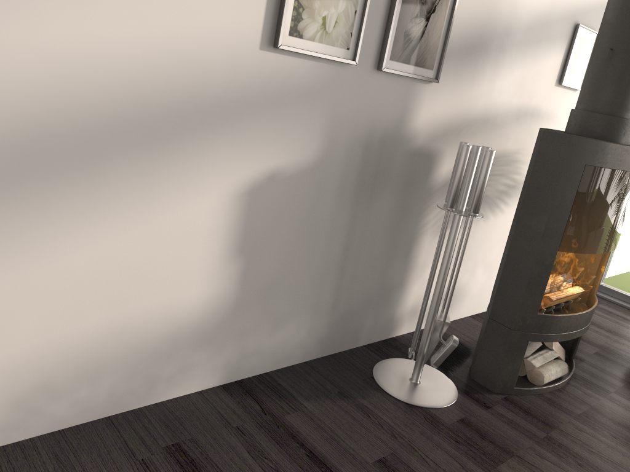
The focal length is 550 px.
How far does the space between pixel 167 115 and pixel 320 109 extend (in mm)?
640

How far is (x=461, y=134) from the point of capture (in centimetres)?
278

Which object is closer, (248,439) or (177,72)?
(177,72)

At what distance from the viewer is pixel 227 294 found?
2105mm

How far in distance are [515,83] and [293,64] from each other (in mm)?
1540

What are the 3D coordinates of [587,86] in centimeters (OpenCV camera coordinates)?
(125, -59, 251)

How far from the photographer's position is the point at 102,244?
1.71 m

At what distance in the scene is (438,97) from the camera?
2562mm

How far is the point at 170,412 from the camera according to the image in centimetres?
201

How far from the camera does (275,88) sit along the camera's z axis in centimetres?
195

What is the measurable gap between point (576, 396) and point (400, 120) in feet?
5.35

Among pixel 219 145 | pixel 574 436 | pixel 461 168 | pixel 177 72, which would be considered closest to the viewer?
pixel 177 72

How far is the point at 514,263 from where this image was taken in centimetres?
248

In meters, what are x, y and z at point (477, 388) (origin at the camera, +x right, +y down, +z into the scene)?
(0.78, 0.83, 2.60)

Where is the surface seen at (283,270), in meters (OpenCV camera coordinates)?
(-0.13, 0.23, 2.26)

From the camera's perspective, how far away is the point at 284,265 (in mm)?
2257

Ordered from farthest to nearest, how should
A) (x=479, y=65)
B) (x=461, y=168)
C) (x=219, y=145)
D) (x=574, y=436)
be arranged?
(x=479, y=65) > (x=574, y=436) > (x=461, y=168) > (x=219, y=145)

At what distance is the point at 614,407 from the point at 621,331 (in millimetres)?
1195

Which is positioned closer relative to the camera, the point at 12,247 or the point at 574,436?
the point at 12,247

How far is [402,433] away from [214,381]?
775 millimetres

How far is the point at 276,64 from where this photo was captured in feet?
6.30

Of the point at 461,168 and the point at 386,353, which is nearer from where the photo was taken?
the point at 461,168

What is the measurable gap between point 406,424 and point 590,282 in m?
1.49
